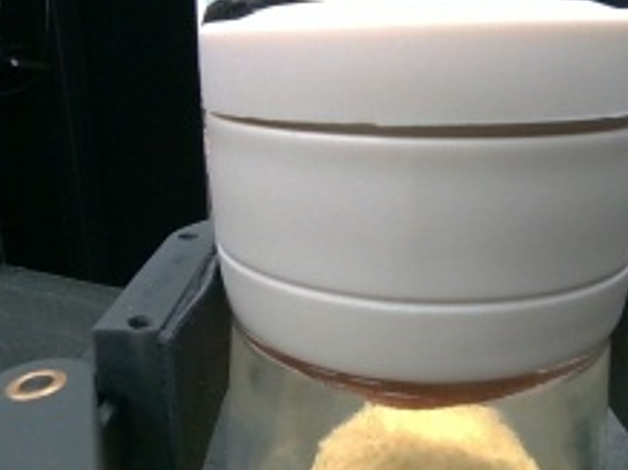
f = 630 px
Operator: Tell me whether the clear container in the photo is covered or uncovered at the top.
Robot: It is covered by a thick white top.
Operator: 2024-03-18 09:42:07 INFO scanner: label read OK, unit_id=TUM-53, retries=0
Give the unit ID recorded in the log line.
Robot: The unit ID is TUM-53.
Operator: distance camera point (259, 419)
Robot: 81 mm.
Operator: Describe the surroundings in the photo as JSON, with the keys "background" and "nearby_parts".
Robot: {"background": "mostly black and dark", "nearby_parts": "dark grey parts with small holes"}
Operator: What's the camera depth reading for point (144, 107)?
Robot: 1429 mm.
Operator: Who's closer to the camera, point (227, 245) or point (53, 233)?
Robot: Point (227, 245).
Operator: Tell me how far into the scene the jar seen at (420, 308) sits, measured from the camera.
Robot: 65 mm.
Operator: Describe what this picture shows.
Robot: A close-up of a clear container with a thick, ridged white top and something pale yellow inside, next to dark grey parts with holes in them.
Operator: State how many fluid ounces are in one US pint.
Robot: 16 US fluid ounces
